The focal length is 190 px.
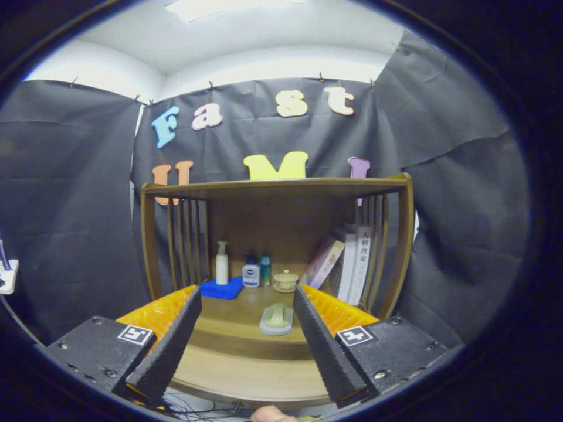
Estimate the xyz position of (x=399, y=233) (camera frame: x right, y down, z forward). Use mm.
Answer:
(241, 50, 324)

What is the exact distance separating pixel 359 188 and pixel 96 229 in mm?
1305

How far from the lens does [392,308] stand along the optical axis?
28.6 centimetres

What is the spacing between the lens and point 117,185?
0.884 metres

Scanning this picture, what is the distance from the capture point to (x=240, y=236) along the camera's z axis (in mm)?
677

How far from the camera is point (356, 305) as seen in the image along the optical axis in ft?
1.488

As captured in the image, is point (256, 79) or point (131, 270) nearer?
point (131, 270)

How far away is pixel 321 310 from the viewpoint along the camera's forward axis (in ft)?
0.343

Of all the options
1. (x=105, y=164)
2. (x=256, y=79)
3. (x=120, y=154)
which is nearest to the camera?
(x=105, y=164)

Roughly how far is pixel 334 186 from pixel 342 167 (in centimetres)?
68.9

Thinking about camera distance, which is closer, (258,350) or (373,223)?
(258,350)

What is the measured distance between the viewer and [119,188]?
89.6 cm

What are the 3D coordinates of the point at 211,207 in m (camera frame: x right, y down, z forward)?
(-0.265, -0.017, 0.685)

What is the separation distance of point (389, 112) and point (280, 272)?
1161 mm

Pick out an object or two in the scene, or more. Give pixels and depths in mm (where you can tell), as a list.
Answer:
- small white bottle [251,274]: 627 mm
- little lidded bowl [284,281]: 579 mm
- wooden cabinet [277,189]
- countertop [247,308]: 478 mm
- white pump bottle [221,264]: 627 mm
- blue cloth [223,289]: 552 mm

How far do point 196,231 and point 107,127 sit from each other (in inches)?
46.42

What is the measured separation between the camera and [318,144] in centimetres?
95.1

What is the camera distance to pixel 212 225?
68.6 cm
